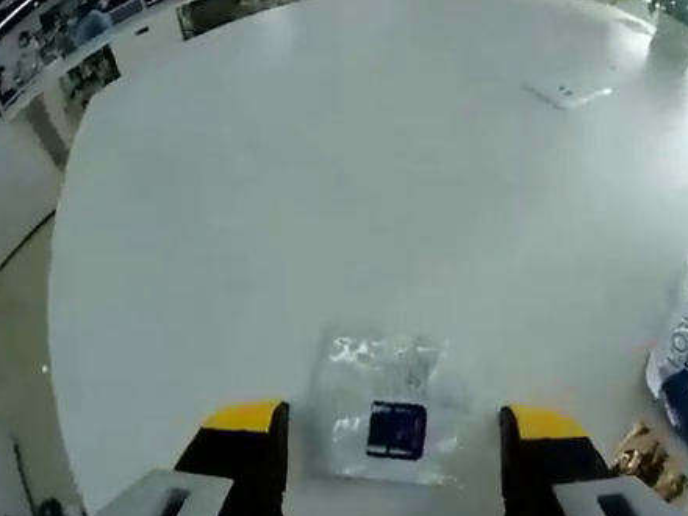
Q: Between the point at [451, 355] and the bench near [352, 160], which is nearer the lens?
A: The point at [451, 355].
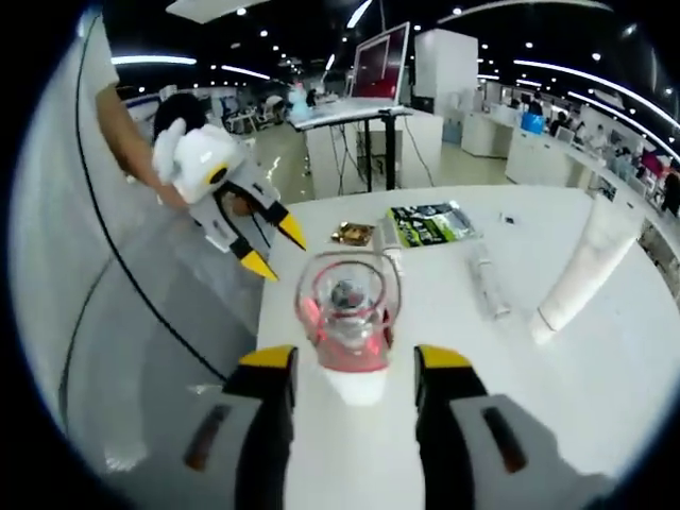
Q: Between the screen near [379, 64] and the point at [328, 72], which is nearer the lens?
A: The screen near [379, 64].
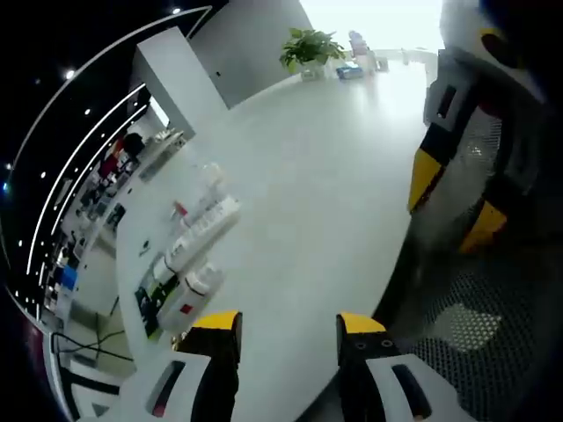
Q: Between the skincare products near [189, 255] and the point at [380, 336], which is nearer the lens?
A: The point at [380, 336].
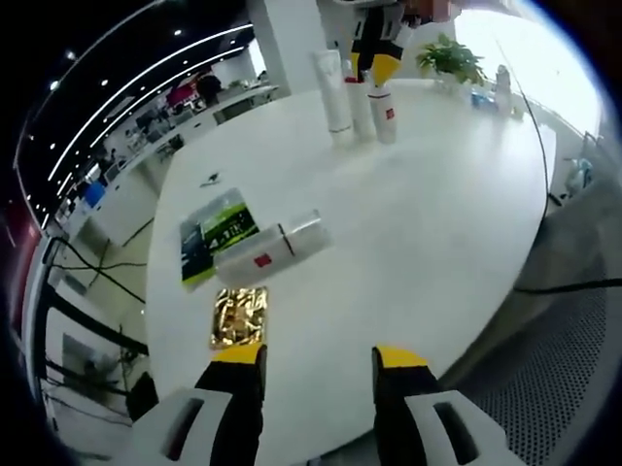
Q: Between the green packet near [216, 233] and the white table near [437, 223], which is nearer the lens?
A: The white table.
